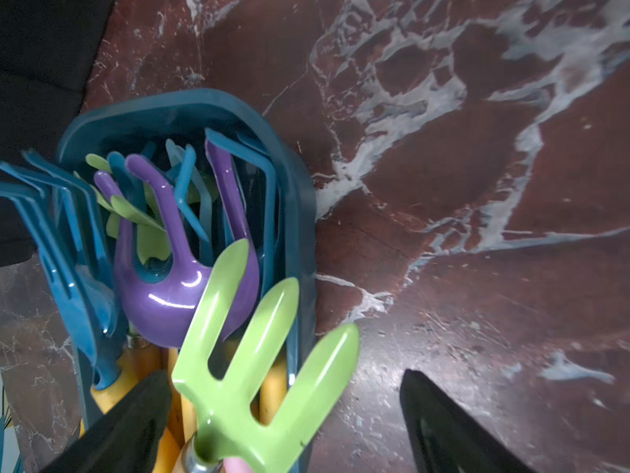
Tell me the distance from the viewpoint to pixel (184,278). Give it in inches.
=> 4.9in
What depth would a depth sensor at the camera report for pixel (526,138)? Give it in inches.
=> 5.2in
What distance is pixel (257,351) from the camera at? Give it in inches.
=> 4.3in
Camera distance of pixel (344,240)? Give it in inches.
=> 6.5in
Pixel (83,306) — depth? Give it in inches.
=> 4.5in
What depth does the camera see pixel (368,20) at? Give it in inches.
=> 5.6in
